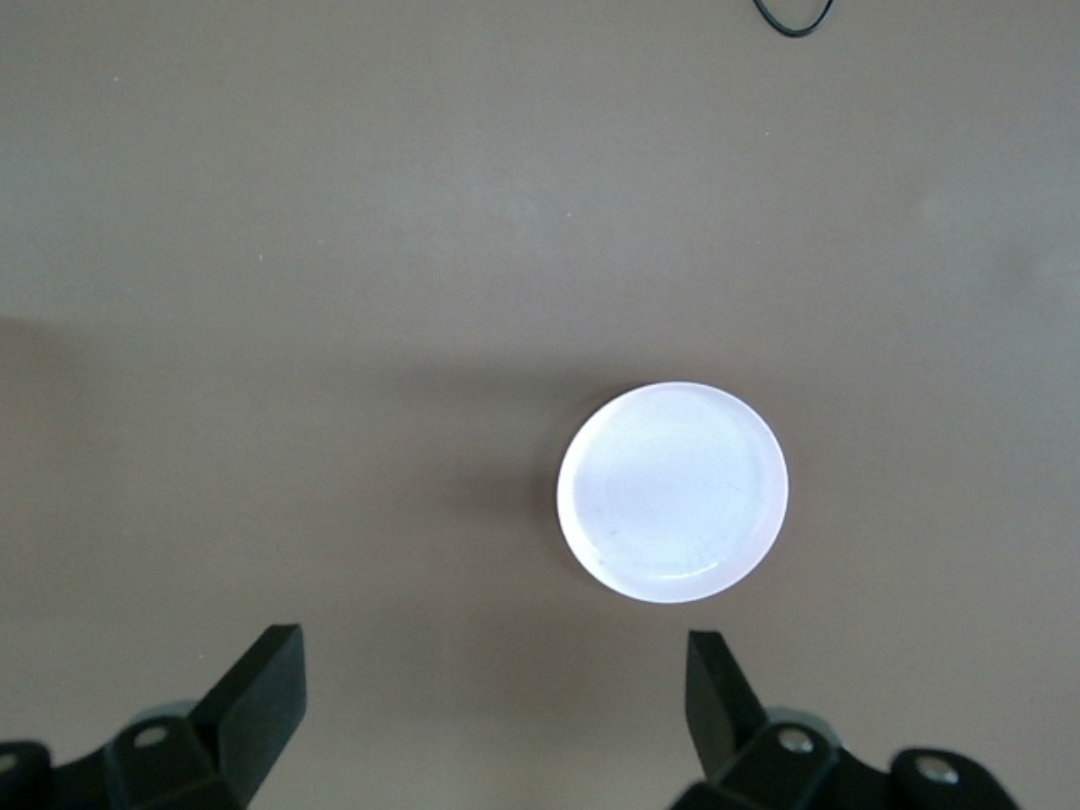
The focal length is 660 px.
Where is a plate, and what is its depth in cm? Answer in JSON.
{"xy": [672, 476], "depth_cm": 53.5}
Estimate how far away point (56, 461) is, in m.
0.54
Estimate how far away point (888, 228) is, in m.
0.50
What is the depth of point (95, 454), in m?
0.54
